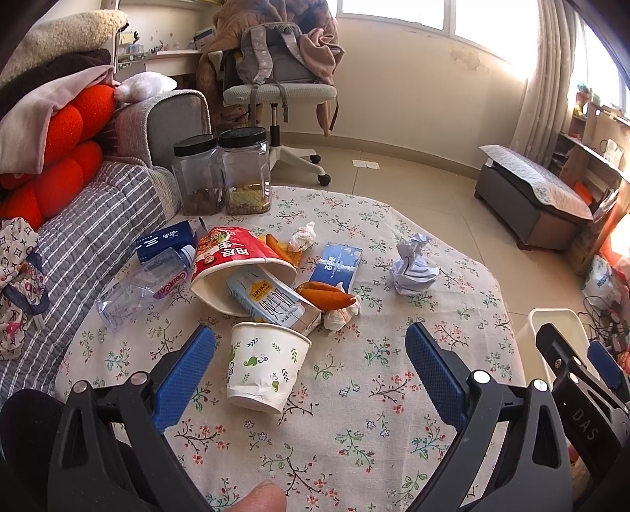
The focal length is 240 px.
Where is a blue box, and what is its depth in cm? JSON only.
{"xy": [338, 264], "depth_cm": 35.2}
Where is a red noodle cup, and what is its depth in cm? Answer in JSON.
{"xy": [224, 249], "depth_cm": 26.5}
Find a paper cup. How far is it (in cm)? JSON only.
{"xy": [267, 354], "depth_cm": 21.1}
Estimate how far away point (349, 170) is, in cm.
135.5
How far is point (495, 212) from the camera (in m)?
1.131
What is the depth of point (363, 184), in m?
1.228
